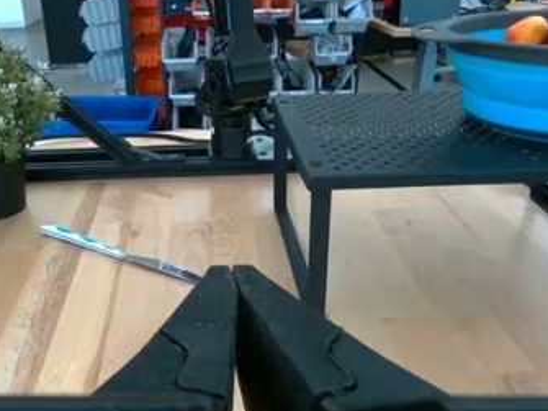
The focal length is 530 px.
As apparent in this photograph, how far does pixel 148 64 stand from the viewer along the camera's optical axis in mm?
2579

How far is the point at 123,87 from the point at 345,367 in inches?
109.24

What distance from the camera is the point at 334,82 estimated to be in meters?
2.376

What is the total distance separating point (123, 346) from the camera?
422 millimetres

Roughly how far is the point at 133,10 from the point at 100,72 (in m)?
0.369

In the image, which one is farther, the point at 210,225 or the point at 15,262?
the point at 210,225

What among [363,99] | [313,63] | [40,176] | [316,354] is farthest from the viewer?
[313,63]

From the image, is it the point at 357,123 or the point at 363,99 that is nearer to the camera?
the point at 357,123

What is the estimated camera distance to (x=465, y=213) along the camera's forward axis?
0.651 m

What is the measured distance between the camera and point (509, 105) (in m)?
0.461

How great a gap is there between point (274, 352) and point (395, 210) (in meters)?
0.595

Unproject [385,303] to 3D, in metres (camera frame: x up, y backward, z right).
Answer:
(-0.087, -0.494, 0.095)

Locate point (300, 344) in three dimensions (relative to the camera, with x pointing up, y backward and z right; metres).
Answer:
(-0.019, -0.073, 0.003)

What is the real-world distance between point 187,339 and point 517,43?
1.379ft

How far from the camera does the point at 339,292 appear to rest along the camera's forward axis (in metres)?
0.504

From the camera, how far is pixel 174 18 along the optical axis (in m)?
2.388

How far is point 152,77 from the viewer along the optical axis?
260.5cm

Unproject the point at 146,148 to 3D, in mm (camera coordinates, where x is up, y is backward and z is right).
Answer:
(84, -755, -187)

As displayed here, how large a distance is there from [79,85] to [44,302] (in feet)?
10.550

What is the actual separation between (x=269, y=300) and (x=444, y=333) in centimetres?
40.9

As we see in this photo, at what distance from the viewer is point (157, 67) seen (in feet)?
8.396

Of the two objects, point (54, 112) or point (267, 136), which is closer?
point (54, 112)

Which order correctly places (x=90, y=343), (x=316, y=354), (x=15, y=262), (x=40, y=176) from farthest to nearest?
(x=40, y=176) > (x=15, y=262) > (x=90, y=343) > (x=316, y=354)
